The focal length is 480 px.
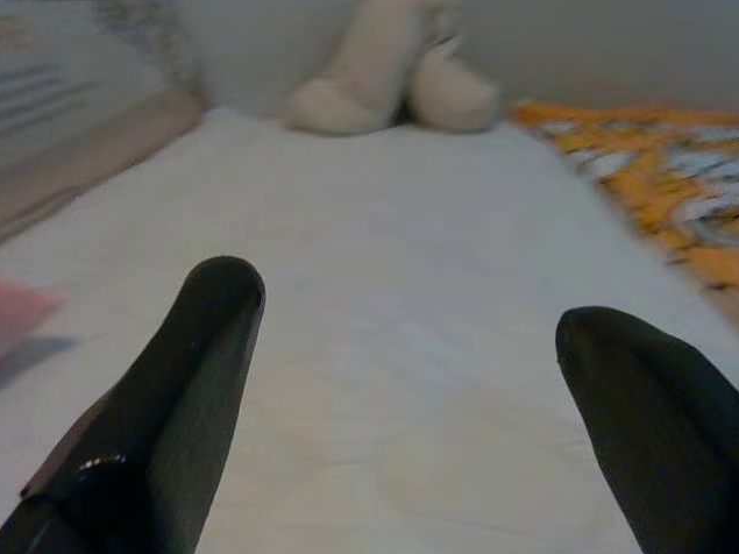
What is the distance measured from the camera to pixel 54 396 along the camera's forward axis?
328mm

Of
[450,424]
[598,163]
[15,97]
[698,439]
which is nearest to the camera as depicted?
[698,439]

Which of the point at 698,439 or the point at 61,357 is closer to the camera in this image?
the point at 698,439

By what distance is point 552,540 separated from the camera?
250mm

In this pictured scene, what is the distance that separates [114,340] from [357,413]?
214 mm

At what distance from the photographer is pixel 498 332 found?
0.412 metres

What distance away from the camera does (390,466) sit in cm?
28.9

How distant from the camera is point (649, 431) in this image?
72mm

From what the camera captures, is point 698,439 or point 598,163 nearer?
point 698,439

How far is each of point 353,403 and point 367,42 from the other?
845 mm

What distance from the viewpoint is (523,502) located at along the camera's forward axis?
0.269 metres

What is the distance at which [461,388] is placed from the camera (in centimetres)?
35.0

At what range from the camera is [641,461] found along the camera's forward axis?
7.4 cm

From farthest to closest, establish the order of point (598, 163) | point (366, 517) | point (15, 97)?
point (598, 163) → point (15, 97) → point (366, 517)

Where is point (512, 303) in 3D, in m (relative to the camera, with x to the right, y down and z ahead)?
(0.137, 0.025, 0.451)

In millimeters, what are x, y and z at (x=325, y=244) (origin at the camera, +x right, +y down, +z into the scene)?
(-51, -37, 552)

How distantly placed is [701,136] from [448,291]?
0.834 meters

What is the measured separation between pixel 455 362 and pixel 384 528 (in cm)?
15.1

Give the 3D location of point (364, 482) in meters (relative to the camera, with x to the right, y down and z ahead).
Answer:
(-0.003, 0.122, 0.279)

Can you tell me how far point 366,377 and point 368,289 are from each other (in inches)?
5.09

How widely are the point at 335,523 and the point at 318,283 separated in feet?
0.840

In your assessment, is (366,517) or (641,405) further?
(366,517)

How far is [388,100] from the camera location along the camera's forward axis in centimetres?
99.5
